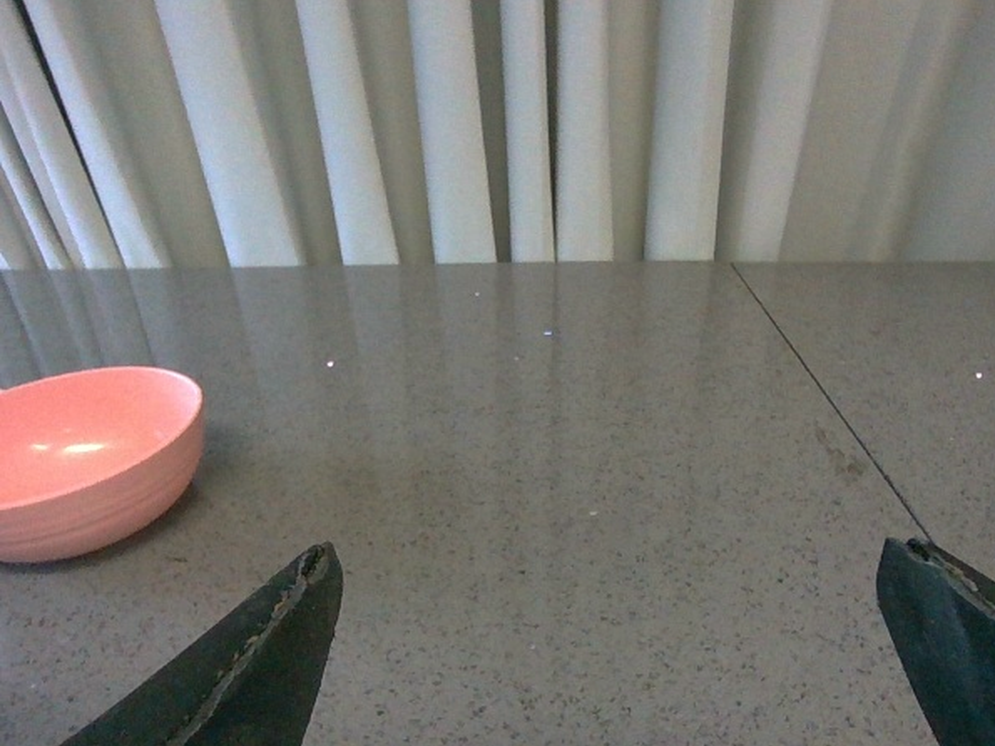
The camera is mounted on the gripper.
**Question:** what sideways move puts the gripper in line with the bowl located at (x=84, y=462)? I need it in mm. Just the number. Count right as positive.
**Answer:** -270

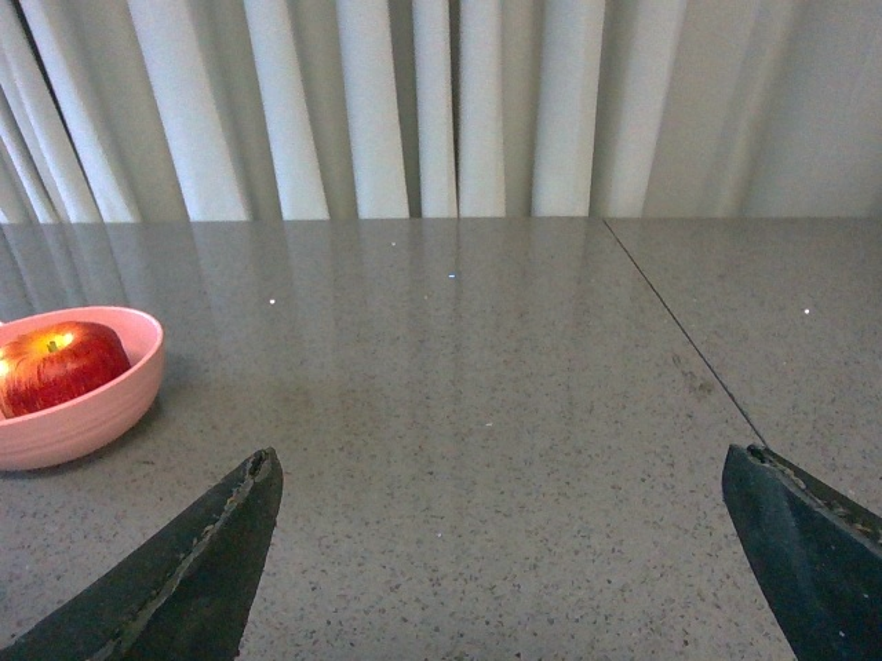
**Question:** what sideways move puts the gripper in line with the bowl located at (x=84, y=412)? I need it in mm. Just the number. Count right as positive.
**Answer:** -201

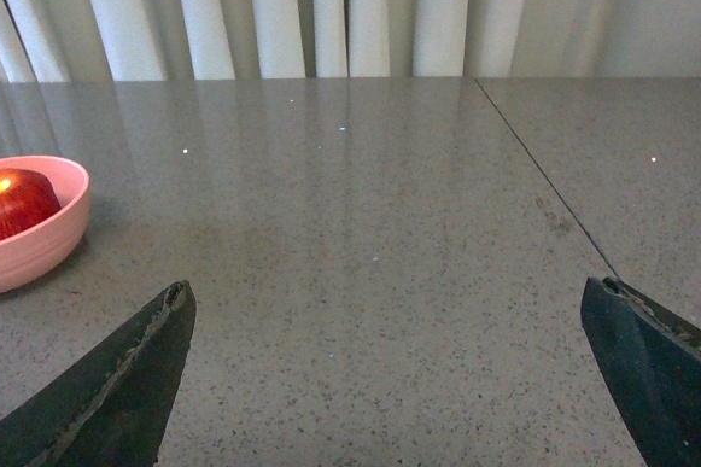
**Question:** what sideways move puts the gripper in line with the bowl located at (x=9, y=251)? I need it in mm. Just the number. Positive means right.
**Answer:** -206

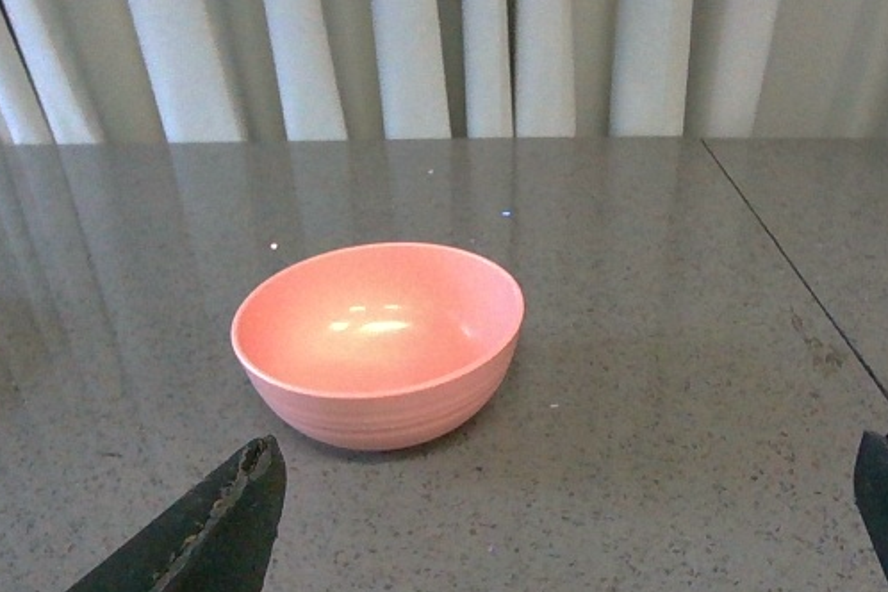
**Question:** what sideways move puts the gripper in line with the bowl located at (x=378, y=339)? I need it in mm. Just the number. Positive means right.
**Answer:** -71

